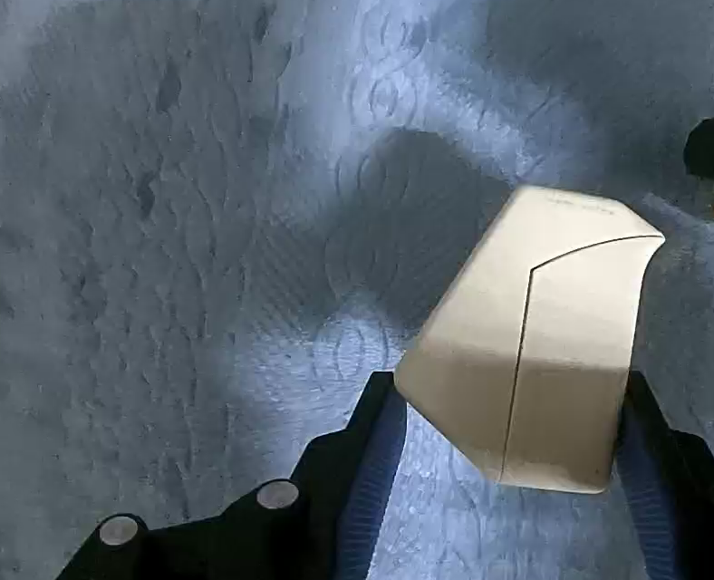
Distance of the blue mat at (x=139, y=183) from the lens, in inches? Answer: 7.4 in
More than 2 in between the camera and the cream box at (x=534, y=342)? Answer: yes
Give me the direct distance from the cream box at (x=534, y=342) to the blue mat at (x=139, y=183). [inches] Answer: 5.9 in
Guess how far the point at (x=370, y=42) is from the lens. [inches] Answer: 7.4 in
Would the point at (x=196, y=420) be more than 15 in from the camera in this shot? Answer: no
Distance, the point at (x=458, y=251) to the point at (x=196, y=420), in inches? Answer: 4.0 in
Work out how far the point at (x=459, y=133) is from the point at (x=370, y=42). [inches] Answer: 1.9 in
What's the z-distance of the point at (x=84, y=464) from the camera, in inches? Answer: 7.0 in
